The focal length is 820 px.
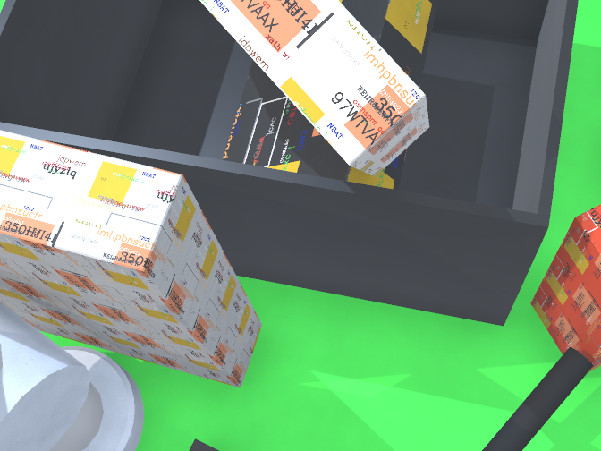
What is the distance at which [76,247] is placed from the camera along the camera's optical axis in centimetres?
43.6

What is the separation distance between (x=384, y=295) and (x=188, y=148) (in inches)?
9.55

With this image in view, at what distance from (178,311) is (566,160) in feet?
1.386

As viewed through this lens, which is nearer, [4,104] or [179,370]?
[4,104]

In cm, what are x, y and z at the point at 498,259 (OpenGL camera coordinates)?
(13.6, -2.3, -55.9)

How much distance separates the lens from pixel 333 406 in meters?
0.684

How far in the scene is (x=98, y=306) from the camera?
551 millimetres

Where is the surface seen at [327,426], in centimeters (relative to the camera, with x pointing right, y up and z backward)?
(2.3, -16.6, -67.8)

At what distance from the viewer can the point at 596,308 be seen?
22.12 inches

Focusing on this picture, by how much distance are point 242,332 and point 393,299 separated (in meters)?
0.133

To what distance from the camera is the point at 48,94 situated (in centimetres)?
67.1

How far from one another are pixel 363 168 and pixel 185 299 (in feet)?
0.444

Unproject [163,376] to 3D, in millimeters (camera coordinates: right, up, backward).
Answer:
(-117, -129, -709)

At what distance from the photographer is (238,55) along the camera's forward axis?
2.710 ft

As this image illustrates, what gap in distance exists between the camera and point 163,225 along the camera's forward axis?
1.436 ft

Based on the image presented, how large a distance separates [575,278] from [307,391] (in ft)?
0.802

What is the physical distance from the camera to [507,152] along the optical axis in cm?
75.5

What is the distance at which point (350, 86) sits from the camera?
1.444 feet

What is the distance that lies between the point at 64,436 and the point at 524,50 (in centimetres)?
54.2
